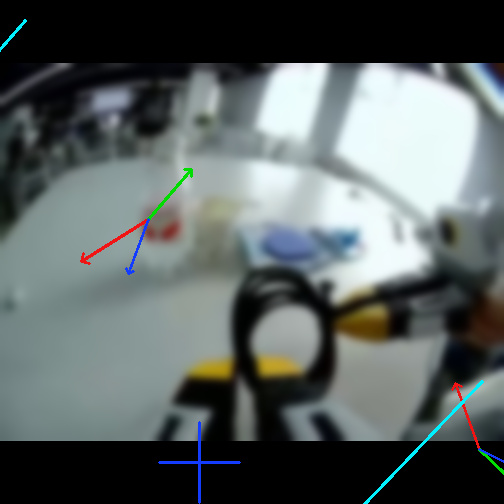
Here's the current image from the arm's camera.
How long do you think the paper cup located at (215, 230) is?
9.9 cm
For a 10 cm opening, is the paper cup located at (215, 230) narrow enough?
yes
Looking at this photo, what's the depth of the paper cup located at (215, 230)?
24.0 cm
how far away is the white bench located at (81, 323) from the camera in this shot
17.4 cm
